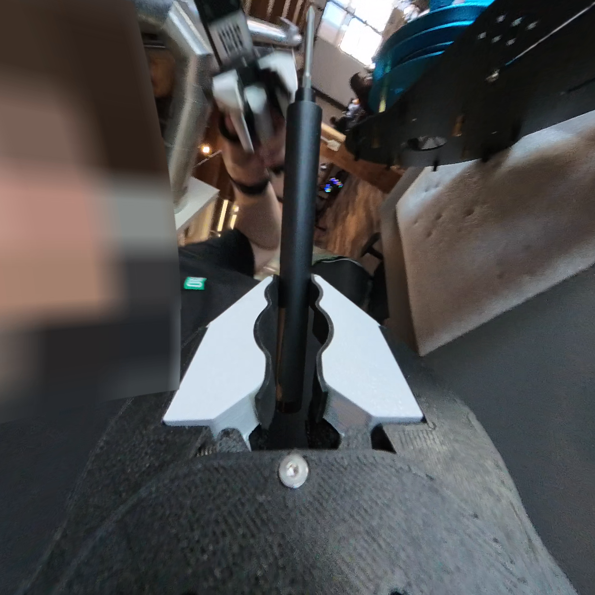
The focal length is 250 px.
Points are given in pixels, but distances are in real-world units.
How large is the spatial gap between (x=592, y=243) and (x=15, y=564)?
1.418ft

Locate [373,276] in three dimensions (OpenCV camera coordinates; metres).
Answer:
(0.527, -0.147, 1.723)

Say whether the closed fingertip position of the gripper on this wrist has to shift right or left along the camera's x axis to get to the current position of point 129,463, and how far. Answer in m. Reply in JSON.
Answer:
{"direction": "left", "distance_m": 0.036}

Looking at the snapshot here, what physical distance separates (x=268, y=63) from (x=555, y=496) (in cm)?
35.8

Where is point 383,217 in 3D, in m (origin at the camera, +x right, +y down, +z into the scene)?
(0.172, -0.161, 0.500)

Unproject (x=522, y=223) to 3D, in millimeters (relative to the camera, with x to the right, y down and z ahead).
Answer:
(175, -57, 194)

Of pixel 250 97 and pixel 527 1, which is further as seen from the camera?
pixel 250 97

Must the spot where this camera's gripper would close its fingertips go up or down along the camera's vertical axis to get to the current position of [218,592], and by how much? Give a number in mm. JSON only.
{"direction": "down", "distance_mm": 57}

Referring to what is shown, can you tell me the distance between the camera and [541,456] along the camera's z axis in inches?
5.10

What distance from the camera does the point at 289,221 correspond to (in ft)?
0.39

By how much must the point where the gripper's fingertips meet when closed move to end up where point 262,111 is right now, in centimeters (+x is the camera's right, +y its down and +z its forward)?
(-3.6, -19.0, 11.8)

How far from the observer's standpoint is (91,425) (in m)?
0.24

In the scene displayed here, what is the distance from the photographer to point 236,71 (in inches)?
10.04

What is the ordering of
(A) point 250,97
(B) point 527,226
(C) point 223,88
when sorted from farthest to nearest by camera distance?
(A) point 250,97 → (C) point 223,88 → (B) point 527,226

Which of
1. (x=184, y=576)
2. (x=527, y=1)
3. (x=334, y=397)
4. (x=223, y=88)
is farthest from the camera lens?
(x=223, y=88)

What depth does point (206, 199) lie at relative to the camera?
3746mm

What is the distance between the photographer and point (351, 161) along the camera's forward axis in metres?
3.13

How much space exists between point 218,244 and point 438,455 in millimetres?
475

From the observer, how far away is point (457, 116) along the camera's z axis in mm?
195

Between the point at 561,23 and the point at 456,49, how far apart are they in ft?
0.13

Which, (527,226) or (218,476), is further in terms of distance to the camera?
(527,226)

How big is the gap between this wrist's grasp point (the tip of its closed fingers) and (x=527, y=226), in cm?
18.3

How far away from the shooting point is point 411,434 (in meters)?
0.06

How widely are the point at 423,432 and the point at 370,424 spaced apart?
0.01 m

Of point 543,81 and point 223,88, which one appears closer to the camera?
point 543,81

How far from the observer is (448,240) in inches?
10.56

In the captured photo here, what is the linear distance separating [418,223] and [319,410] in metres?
0.34
